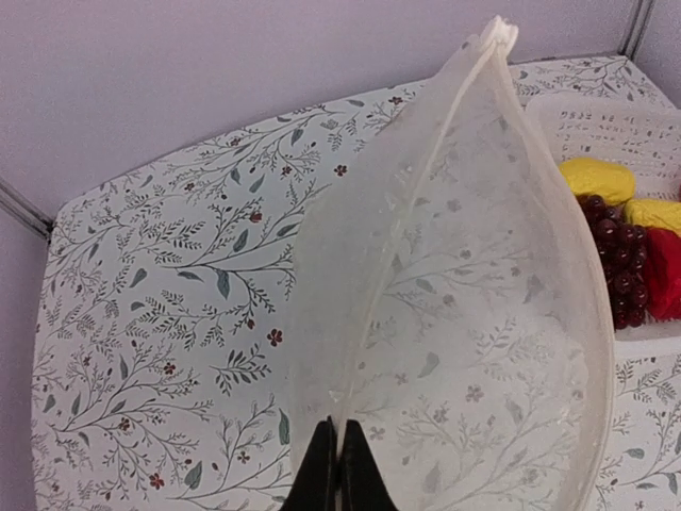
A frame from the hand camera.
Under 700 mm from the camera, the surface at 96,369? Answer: Yes.
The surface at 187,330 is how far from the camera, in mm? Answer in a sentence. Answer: It's roughly 370 mm from the lens.
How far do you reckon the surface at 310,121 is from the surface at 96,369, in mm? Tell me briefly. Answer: Around 436 mm.
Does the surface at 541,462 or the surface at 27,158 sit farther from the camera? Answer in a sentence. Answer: I think the surface at 27,158.
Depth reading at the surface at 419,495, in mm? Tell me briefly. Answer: 257 mm, roughly.
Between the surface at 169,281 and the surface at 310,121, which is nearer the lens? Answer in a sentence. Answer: I'd say the surface at 169,281.
